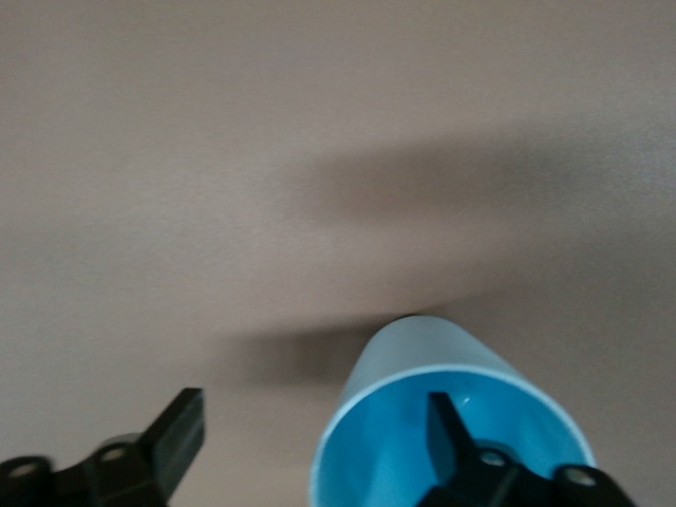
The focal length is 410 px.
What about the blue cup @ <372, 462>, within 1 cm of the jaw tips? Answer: No
